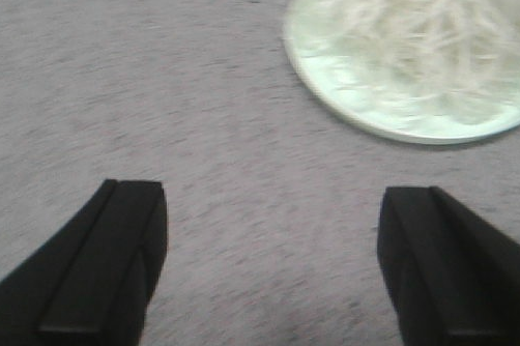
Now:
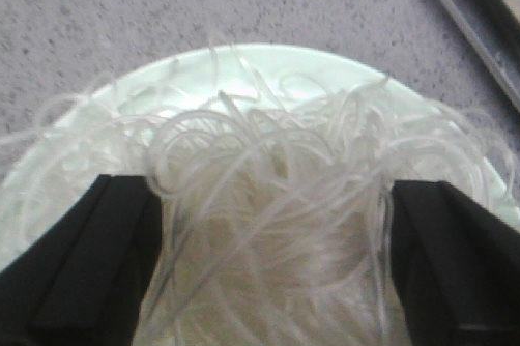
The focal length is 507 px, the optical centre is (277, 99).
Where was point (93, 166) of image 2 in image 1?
out of view
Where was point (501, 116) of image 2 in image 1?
out of view
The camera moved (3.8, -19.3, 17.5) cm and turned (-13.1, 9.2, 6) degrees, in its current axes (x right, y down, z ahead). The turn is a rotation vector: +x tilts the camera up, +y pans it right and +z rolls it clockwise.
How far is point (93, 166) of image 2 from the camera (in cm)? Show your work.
Match in image 1: out of view, so can't triangulate
Estimated depth ~ 17.6 cm
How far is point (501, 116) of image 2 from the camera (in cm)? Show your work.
Match in image 1: out of view, so can't triangulate
Estimated depth ~ 21.2 cm
